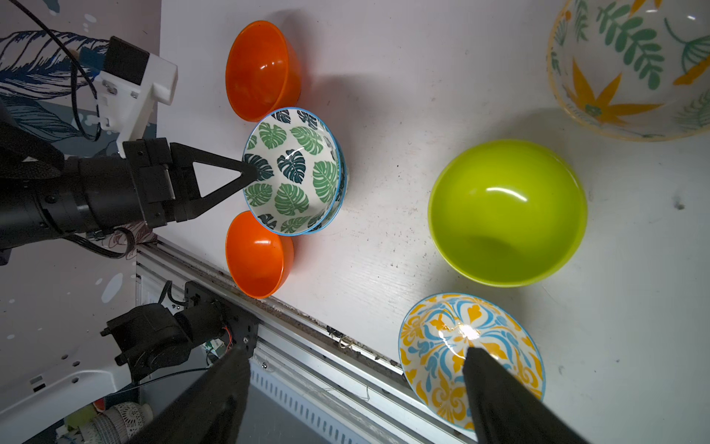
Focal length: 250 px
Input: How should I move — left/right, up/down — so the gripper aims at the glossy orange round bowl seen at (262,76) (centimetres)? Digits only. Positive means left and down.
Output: +13.2, -10.0
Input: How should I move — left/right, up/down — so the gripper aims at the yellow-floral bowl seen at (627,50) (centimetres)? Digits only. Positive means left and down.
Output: -21.9, -11.3
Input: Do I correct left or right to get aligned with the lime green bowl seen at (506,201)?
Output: right
